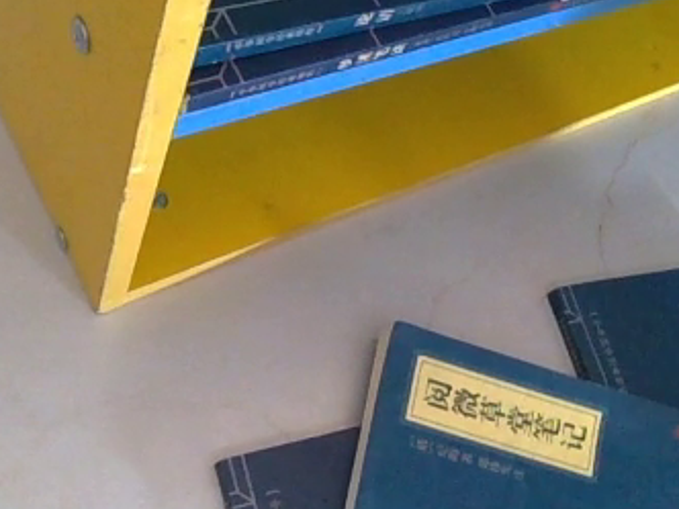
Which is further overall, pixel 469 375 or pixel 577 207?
pixel 577 207

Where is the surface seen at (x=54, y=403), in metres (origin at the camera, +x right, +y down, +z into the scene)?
(-0.114, 0.059, 0.316)

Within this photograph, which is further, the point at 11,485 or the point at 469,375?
the point at 469,375

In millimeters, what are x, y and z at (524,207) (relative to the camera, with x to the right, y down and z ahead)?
(101, -26, 443)

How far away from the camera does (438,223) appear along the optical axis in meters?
0.419

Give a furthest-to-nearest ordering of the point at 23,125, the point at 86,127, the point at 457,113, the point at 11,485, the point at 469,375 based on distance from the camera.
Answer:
the point at 457,113 > the point at 469,375 > the point at 23,125 > the point at 11,485 > the point at 86,127

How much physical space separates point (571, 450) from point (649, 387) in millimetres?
74

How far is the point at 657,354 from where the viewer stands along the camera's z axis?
0.418 metres

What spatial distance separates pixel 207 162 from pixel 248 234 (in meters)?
0.040

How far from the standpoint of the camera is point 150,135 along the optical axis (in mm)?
224

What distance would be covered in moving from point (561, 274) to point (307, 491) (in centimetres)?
18.9

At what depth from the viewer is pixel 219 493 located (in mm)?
322

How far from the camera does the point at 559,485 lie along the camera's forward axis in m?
0.353

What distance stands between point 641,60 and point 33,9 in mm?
389

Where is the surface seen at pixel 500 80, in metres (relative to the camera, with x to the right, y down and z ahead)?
(0.092, -0.099, 0.465)

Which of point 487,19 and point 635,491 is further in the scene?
point 635,491

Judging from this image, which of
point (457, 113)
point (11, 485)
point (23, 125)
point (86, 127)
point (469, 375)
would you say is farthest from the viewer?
point (457, 113)

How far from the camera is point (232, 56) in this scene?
0.228m

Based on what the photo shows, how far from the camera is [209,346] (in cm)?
34.8

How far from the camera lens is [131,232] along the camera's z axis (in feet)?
0.903

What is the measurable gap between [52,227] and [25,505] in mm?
118

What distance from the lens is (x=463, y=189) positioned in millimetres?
434

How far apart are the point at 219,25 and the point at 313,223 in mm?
171
